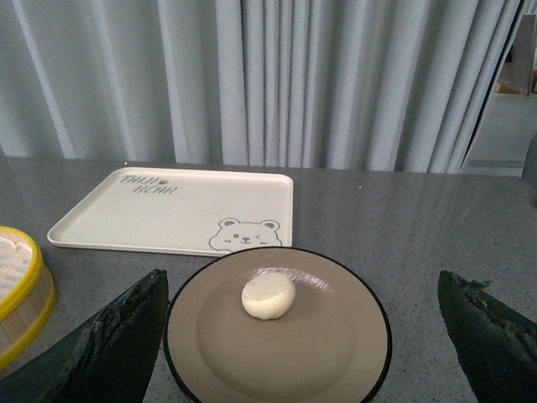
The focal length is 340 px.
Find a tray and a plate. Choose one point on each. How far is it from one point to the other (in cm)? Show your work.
Tray: pixel (183, 211), depth ≈ 58.5 cm
Plate: pixel (325, 352), depth ≈ 33.8 cm
Gap in the image plane ≈ 24.8 cm
Depth gap = 58.5 - 33.8 = 24.7 cm
Total distance = √(gap in the image plane² + depth gap²) = √(24.8² + 24.7²) = 35.0 cm
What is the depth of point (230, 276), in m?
0.403
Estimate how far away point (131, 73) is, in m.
0.666
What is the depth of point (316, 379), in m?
0.312
